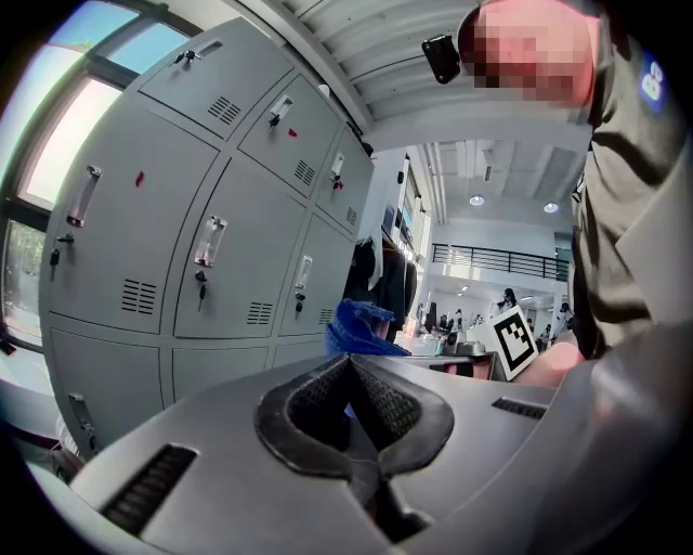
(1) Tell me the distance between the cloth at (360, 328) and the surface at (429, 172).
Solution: 532.5 cm
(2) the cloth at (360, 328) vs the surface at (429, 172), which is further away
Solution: The surface at (429, 172)
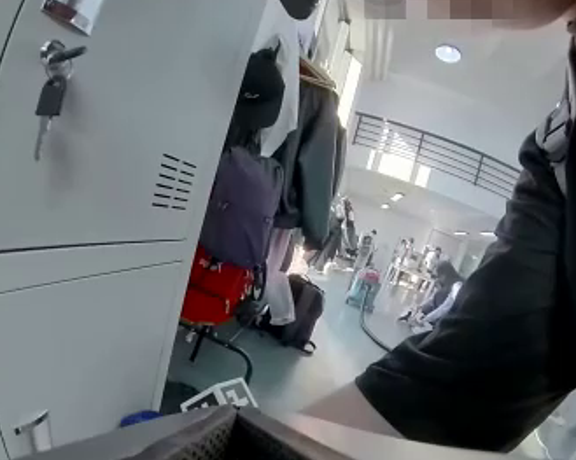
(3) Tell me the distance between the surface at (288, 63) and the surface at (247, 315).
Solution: 107.1 cm
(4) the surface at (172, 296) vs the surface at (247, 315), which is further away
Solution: The surface at (247, 315)
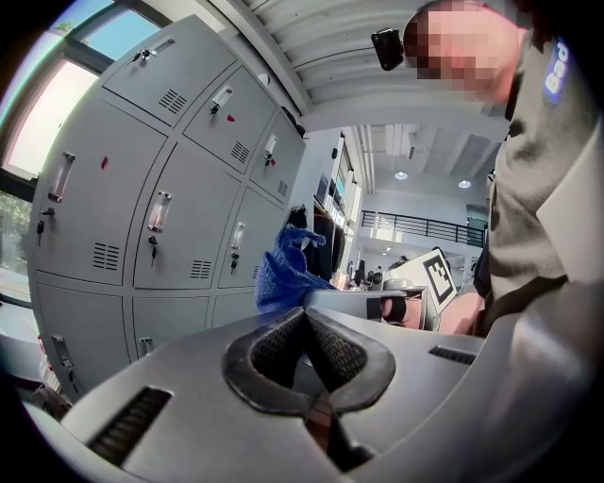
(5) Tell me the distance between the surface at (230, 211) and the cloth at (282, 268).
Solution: 46.4 cm
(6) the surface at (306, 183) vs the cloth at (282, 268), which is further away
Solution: The surface at (306, 183)
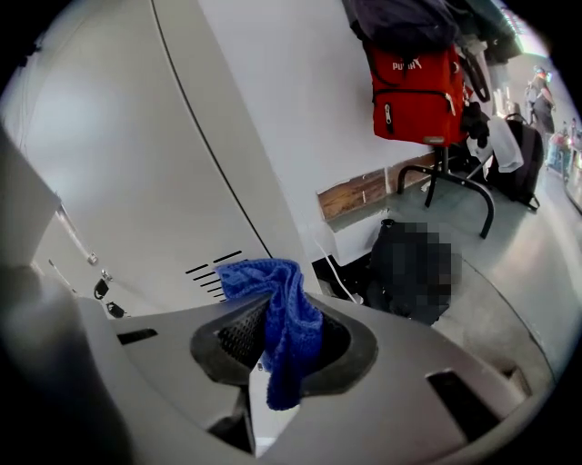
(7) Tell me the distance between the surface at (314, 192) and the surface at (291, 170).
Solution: 12.8 cm
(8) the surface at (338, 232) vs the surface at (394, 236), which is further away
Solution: The surface at (338, 232)
